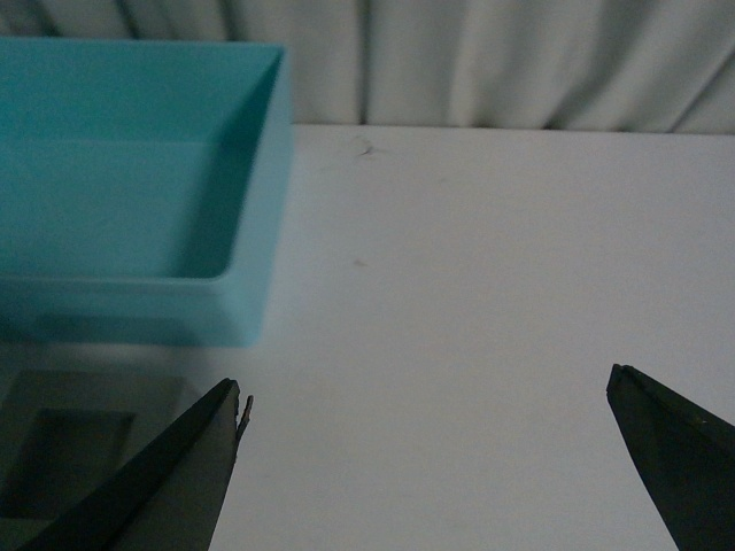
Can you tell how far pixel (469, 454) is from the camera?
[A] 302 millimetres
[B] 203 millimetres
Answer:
A
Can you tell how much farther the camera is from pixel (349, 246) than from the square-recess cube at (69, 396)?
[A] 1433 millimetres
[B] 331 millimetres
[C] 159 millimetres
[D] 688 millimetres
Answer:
C
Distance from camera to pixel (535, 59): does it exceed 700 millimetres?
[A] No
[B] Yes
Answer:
A
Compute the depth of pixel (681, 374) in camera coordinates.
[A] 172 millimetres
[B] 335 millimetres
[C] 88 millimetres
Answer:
B
